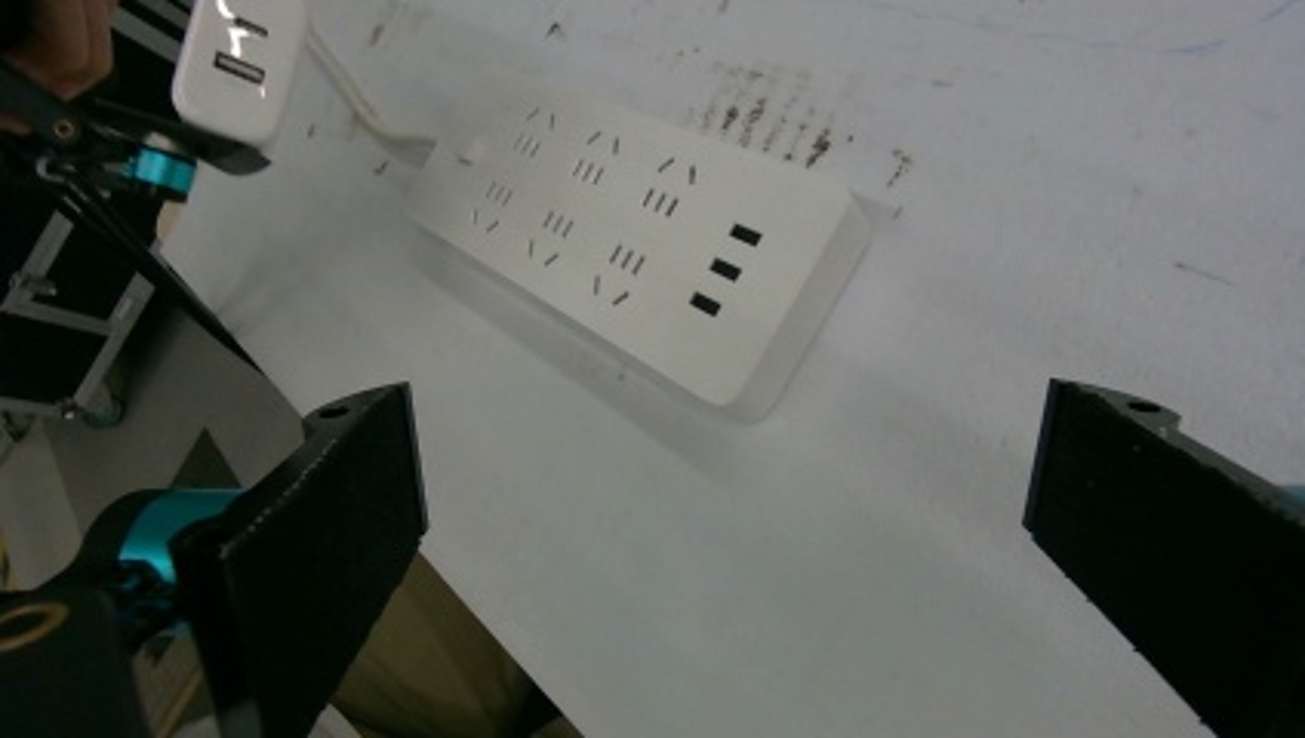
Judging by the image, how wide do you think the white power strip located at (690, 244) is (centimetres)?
8 cm.
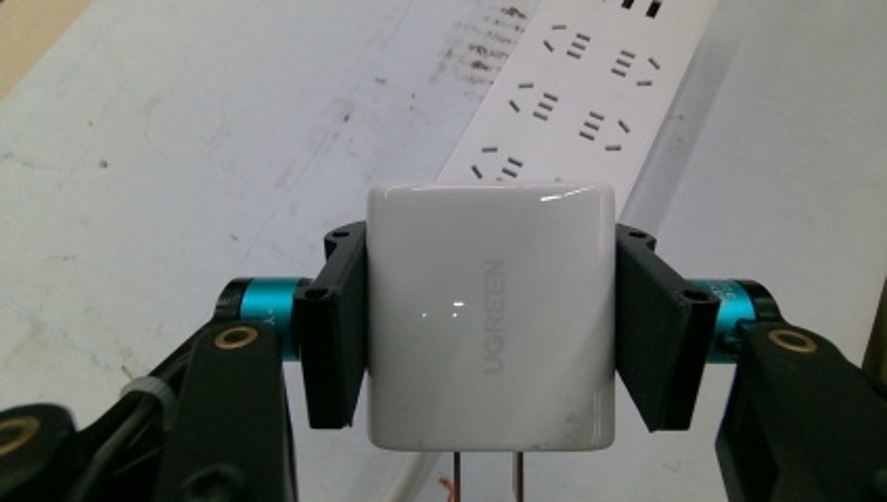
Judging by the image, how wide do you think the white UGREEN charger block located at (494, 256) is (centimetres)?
5 cm.
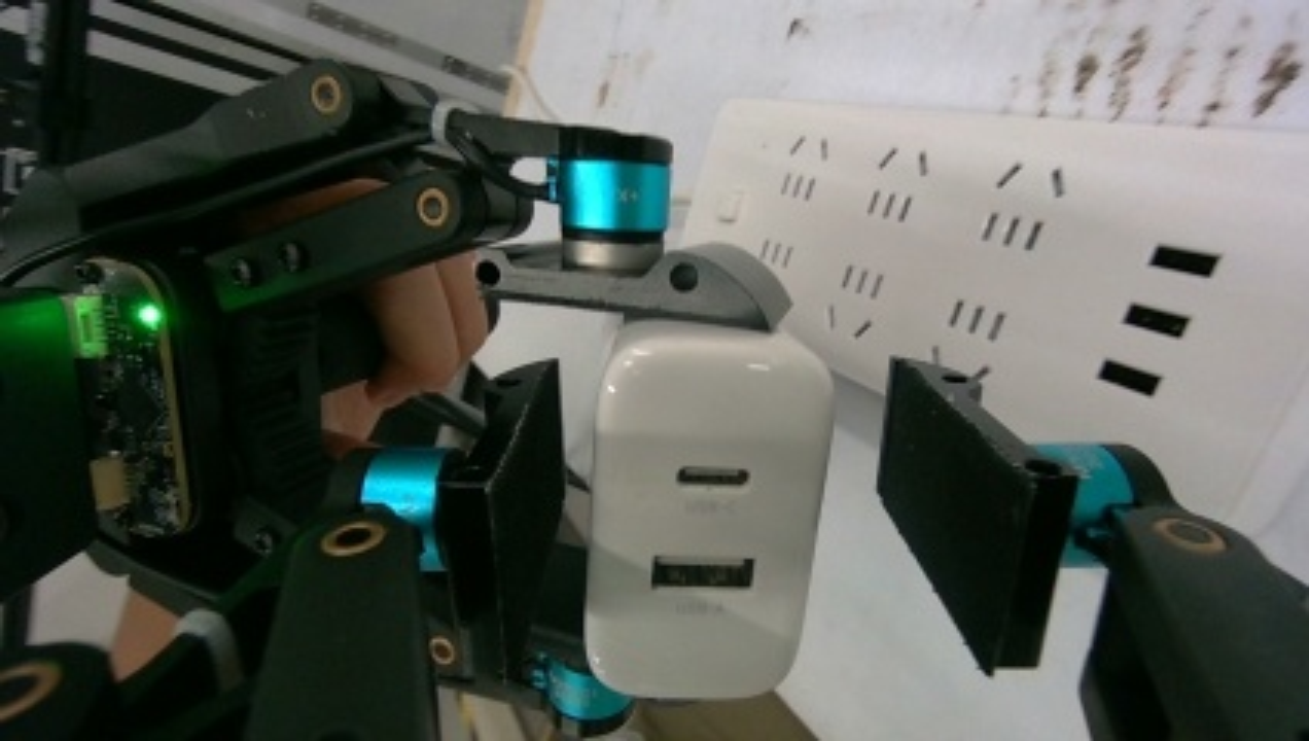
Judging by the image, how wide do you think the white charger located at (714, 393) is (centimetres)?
2 cm.
